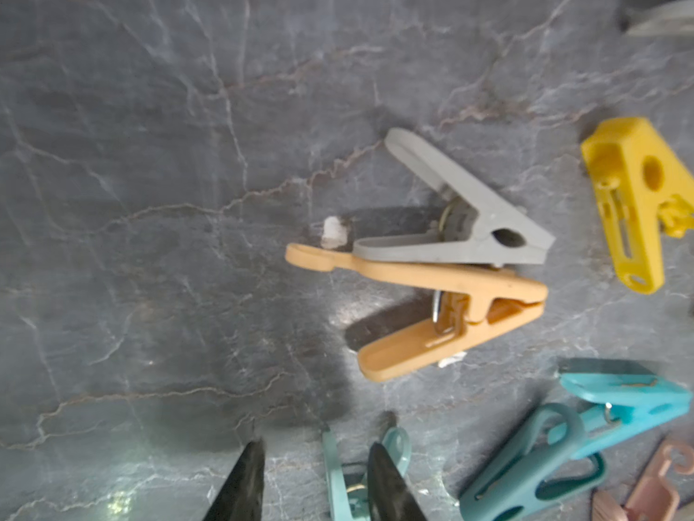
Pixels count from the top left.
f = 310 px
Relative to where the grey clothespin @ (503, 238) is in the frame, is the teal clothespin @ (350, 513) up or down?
down

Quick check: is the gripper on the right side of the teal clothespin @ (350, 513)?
nope

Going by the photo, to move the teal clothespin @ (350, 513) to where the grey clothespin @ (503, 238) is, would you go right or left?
right

